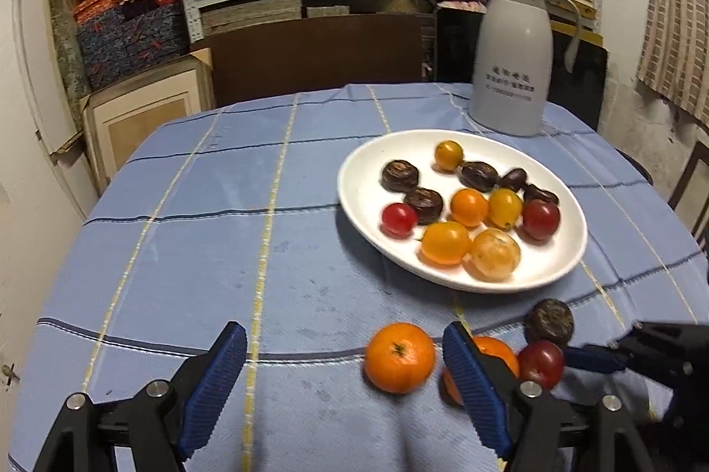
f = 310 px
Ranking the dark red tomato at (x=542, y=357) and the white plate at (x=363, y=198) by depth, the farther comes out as the white plate.
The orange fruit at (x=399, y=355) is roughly 43 mm across.
